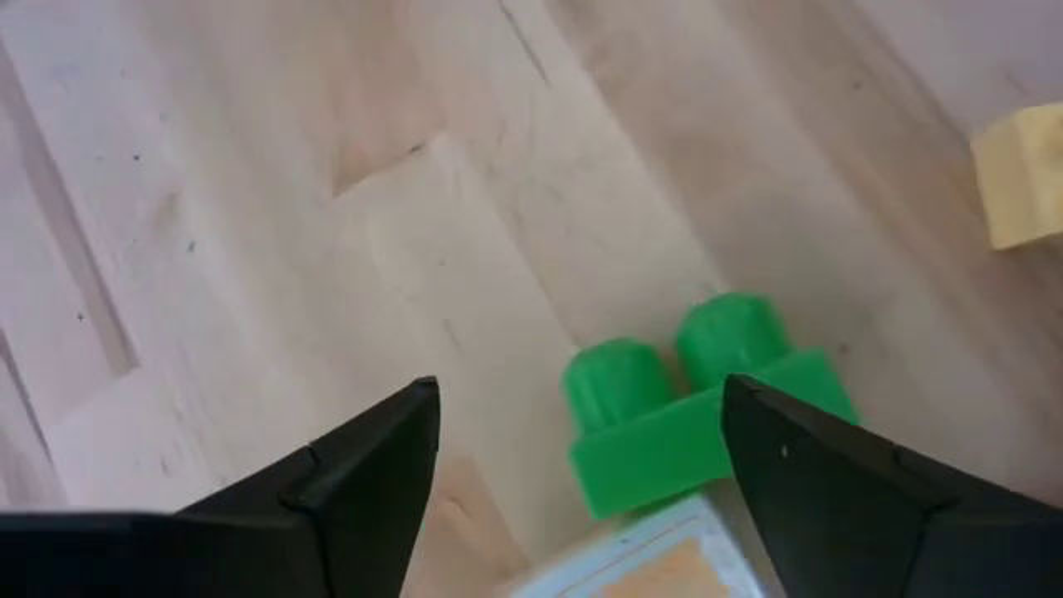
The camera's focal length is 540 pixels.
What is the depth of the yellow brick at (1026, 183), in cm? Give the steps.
True size ≈ 3.2 cm
Endpoints: (1014, 112), (1036, 240)
Apparent size = √((1036 - 1014)² + (240 - 112)²) = 130 px
Distance = focal length · true size / apparent size = 540 · 3.2 / 130 = 13.3 cm
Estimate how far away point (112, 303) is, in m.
0.185
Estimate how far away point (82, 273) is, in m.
0.188
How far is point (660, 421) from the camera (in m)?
0.124
